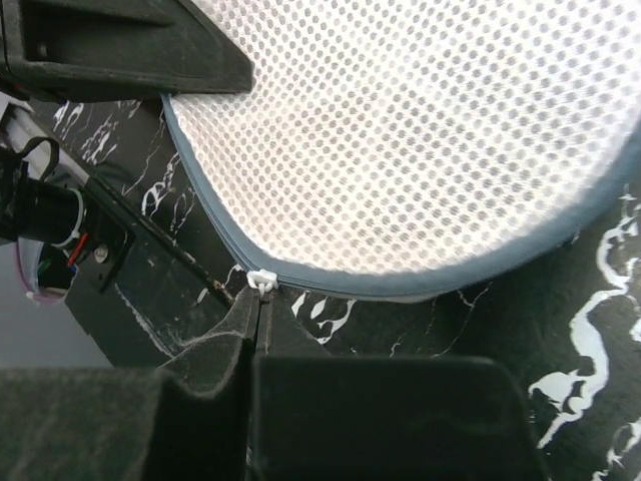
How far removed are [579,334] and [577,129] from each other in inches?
5.66

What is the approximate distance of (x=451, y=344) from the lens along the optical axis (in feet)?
0.81

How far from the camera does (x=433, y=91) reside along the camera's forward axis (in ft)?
0.41

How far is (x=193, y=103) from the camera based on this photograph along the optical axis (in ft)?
0.51

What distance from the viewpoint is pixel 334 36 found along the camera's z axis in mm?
140

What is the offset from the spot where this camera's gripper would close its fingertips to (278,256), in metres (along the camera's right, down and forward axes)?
(0.007, -0.014, -0.016)

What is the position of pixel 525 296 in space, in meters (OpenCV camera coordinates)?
(0.106, 0.029, 0.234)

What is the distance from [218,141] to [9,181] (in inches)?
12.90

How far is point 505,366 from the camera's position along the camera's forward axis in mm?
231

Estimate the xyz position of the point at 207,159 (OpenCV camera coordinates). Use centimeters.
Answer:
(-3.8, -2.7, 14.5)

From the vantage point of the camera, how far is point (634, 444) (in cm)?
20.0

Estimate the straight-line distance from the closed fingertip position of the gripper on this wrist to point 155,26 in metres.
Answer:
0.10

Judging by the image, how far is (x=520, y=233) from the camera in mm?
114

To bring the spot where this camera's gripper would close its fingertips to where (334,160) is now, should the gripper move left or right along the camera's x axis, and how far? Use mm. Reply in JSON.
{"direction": "right", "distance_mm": 24}

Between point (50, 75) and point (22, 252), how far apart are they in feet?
1.56

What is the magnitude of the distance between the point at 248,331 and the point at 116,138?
1.435ft

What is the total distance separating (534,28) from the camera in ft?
0.38

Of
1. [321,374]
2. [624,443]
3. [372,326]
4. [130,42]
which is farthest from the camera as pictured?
[372,326]

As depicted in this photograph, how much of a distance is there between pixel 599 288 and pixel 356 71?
166 mm

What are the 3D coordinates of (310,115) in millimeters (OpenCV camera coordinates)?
(-3, -40, 141)

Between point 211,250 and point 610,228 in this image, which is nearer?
point 610,228

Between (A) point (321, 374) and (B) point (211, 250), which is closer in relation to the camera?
(A) point (321, 374)

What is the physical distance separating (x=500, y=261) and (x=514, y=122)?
1.42 inches

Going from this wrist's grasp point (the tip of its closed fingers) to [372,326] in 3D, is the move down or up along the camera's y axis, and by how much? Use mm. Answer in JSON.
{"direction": "down", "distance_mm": 34}

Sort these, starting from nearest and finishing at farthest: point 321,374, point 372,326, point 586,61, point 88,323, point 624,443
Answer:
point 321,374 → point 586,61 → point 624,443 → point 372,326 → point 88,323

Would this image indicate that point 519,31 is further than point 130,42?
No

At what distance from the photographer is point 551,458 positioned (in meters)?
0.21
